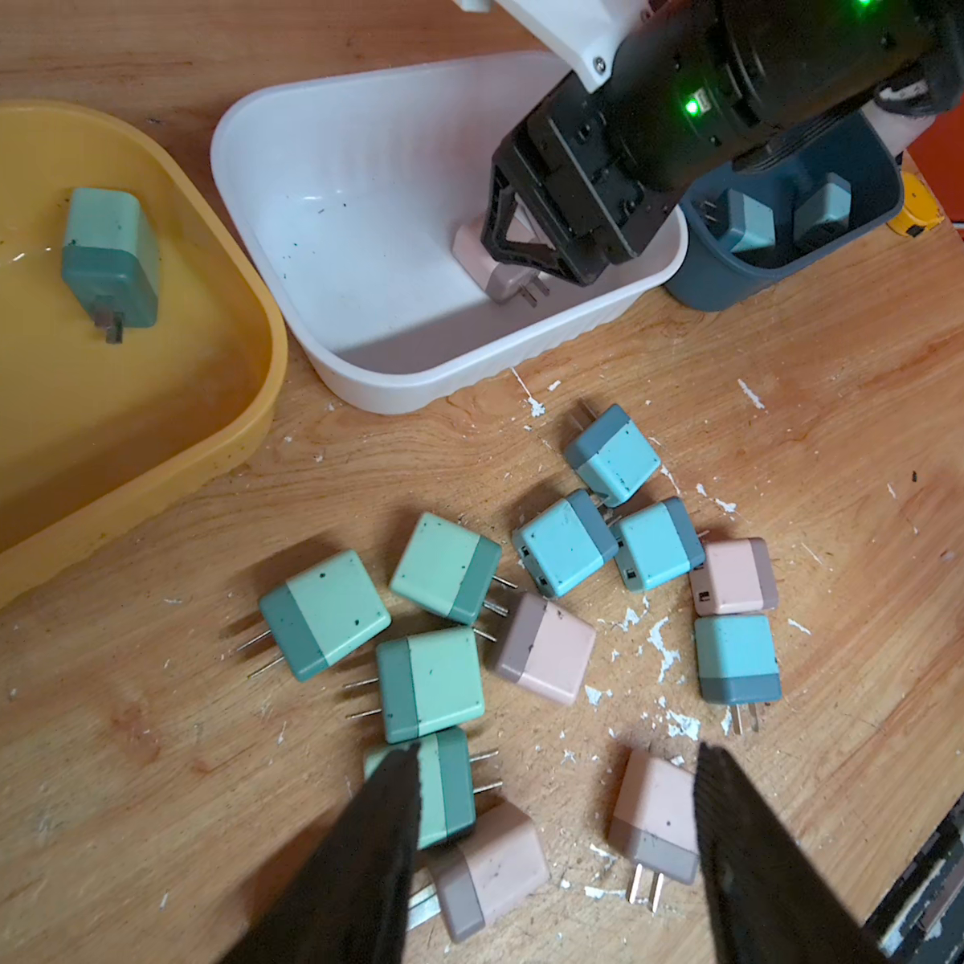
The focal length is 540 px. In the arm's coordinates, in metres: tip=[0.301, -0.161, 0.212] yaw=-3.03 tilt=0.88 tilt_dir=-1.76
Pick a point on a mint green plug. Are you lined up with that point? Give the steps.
Mint green plug: pixel (451, 784)
Where the gripper would land if it went straight down: (424, 718)
Offset right in the image ≈ 0.014 m
Offset up in the image ≈ -0.026 m
Image right, in the arm's axes = (cos(yaw), sin(yaw)) = (cos(-3.03), sin(-3.03)) = (-0.994, -0.111)
Image up, in the arm's axes = (-sin(yaw), cos(yaw)) = (0.111, -0.994)
Move = offset right × image right + offset up × image up = 0.014 × (-0.994, -0.111) + (-0.026) × (0.111, -0.994) = (-0.017, 0.024) m
Target = tip + move = (0.301, -0.161) + (-0.017, 0.024) = (0.284, -0.137) m
Length of the move = √((-0.017)² + 0.024²) = 0.029 m
Lined up (within 0.02 m)? 0.029 ≥ 0.02, so no
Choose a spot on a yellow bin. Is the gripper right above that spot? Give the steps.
Yellow bin: pixel (21, 467)
Where the gripper would land if it went straight down: (424, 718)
Offset right in the image ≈ -0.181 m
Offset up in the image ≈ 0.099 m
Image right, in the arm's axes = (cos(yaw), sin(yaw)) = (cos(-3.03), sin(-3.03)) = (-0.994, -0.111)
Image up, in the arm's axes = (-sin(yaw), cos(yaw)) = (0.111, -0.994)
Move = offset right × image right + offset up × image up = -0.181 × (-0.994, -0.111) + 0.099 × (0.111, -0.994) = (0.191, -0.078) m
Target = tip + move = (0.301, -0.161) + (0.191, -0.078) = (0.492, -0.239) m
Length of the move = √(0.191² + (-0.078)²) = 0.206 m
Lined up (within 0.02 m)? 0.206 ≥ 0.02, so no
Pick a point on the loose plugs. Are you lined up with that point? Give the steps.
Loose plugs: pixel (565, 543)
Where the gripper would land if it went straight down: (424, 718)
Offset right in the image ≈ 0.069 m
Offset up in the image ≈ 0.081 m
Image right, in the arm's axes = (cos(yaw), sin(yaw)) = (cos(-3.03), sin(-3.03)) = (-0.994, -0.111)
Image up, in the arm's axes = (-sin(yaw), cos(yaw)) = (0.111, -0.994)
Move = offset right × image right + offset up × image up = 0.069 × (-0.994, -0.111) + 0.081 × (0.111, -0.994) = (-0.060, -0.088) m
Target = tip + move = (0.301, -0.161) + (-0.060, -0.088) = (0.241, -0.249) m
Length of the move = √((-0.060)² + (-0.088)²) = 0.107 m
Lined up (within 0.02 m)? 0.107 ≥ 0.02, so no
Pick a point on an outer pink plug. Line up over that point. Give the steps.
Outer pink plug: pixel (655, 806)
Where the gripper would land if it went straight down: (424, 718)
Offset right in the image ≈ 0.117 m
Offset up in the image ≈ -0.039 m
Image right, in the arm's axes = (cos(yaw), sin(yaw)) = (cos(-3.03), sin(-3.03)) = (-0.994, -0.111)
Image up, in the arm's axes = (-sin(yaw), cos(yaw)) = (0.111, -0.994)
Move = offset right × image right + offset up × image up = 0.117 × (-0.994, -0.111) + (-0.039) × (0.111, -0.994) = (-0.121, 0.026) m
Target = tip + move = (0.301, -0.161) + (-0.121, 0.026) = (0.180, -0.135) m
Length of the move = √((-0.121)² + 0.026²) = 0.124 m
Already lined up (within 0.02 m)? 0.124 ≥ 0.02, so no
